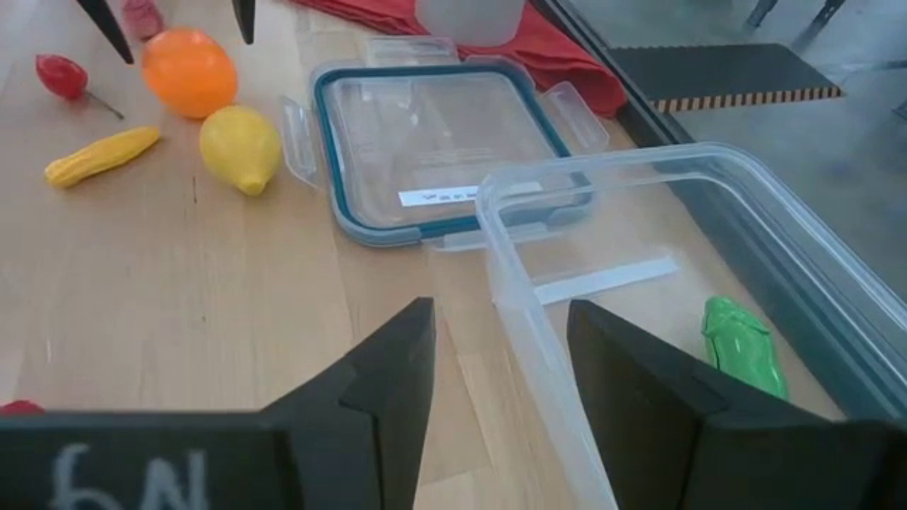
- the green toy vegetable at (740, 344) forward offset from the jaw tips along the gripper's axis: 10 centimetres
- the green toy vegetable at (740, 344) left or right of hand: right
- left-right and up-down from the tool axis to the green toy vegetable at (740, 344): right: 13 centimetres, down: 6 centimetres
